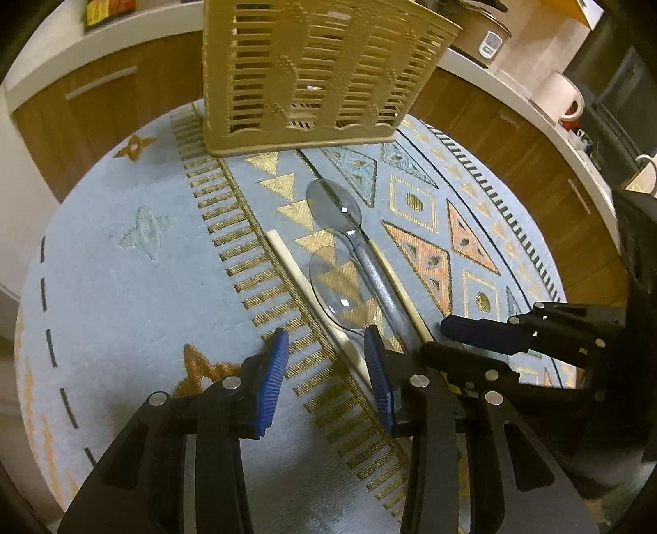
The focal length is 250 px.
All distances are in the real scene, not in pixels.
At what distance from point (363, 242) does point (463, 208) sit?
0.419ft

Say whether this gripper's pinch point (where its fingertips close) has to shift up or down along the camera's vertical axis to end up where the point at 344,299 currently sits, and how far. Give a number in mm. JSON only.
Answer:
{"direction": "up", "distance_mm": 19}

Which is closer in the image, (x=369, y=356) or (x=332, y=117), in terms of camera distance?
(x=369, y=356)

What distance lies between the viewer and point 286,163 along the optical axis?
181mm

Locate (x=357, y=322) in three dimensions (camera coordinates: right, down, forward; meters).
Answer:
(0.017, 0.029, 0.145)

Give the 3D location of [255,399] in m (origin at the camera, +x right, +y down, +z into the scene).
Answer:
(-0.024, 0.042, 0.073)

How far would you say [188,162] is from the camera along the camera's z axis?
0.526 feet

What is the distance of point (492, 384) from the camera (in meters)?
0.094

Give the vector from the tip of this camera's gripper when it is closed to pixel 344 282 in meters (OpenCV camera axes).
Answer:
(0.010, -0.029, 0.022)

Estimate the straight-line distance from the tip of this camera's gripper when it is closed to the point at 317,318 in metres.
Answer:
0.014

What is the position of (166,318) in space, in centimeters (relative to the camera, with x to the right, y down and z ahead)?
(-8.9, 2.5, 11.7)

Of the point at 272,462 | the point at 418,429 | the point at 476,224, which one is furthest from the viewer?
the point at 476,224

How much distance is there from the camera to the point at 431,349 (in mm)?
132

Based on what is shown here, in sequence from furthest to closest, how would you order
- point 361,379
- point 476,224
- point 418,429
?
point 476,224
point 361,379
point 418,429

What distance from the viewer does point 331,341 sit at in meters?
0.137

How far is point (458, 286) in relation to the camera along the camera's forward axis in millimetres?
178

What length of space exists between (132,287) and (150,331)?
31 mm

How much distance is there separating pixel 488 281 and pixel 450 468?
7.41 inches

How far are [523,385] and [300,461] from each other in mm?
118

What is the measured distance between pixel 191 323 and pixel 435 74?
0.586m

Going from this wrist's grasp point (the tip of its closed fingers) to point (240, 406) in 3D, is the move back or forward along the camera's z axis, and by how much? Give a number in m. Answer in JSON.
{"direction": "back", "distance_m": 0.060}

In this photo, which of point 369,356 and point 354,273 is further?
point 354,273

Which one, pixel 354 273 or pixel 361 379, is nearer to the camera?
pixel 361 379

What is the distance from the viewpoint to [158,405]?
0.200ft

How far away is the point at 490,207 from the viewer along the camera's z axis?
0.238 metres

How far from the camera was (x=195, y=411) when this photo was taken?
65 mm

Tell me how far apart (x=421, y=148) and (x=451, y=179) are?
4.9 centimetres
